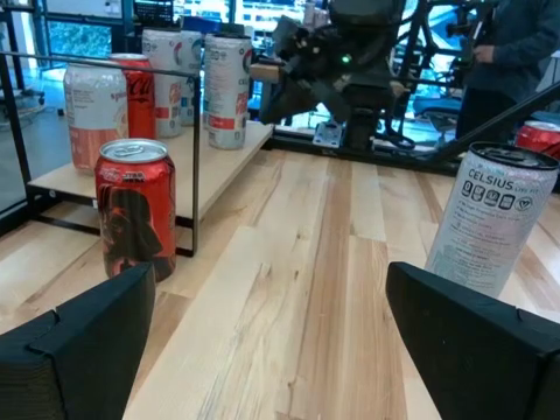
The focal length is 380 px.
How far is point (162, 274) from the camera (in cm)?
34.0
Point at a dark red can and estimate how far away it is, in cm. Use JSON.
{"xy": [543, 138], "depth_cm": 66.5}
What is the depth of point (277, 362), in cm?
27.3
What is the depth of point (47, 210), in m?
0.451
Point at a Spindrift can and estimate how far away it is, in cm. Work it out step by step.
Pixel: (226, 47)
Edges: (222, 148), (229, 35)
Span in pixels = √((229 − 222)² + (148 − 35)²) = 113 px
Physical span ≈ 15.5 cm
Distance = focal length × physical span ÷ span in pixels = 380 × 15.5 ÷ 113 = 52.1 cm
